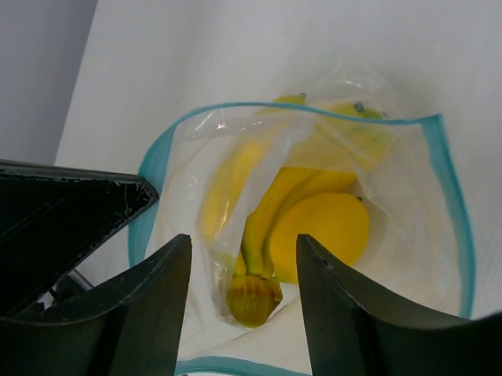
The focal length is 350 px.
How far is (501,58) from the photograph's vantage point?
25.9 cm

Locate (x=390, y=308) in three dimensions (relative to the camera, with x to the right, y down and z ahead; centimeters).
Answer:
(3.0, 2.6, 7.3)

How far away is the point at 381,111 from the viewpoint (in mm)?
300

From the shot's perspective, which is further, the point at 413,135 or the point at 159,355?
the point at 413,135

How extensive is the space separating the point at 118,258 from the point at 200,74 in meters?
0.283

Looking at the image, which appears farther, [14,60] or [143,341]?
[14,60]

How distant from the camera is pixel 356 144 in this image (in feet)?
0.849

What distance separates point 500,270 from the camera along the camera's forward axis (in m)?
0.248

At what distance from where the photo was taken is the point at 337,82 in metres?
0.329

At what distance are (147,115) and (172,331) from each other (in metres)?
0.422

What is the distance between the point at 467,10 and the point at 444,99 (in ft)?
0.235

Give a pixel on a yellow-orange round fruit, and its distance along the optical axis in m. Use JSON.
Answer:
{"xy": [322, 231], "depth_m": 0.261}

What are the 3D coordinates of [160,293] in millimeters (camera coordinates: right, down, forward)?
(-25, 29, 95)

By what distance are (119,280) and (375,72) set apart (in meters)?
0.295

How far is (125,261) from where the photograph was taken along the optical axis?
48.7 centimetres

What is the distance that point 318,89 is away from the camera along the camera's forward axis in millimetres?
338

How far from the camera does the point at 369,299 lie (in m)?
0.080

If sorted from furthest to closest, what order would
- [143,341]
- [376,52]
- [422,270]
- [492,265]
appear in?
[376,52], [422,270], [492,265], [143,341]
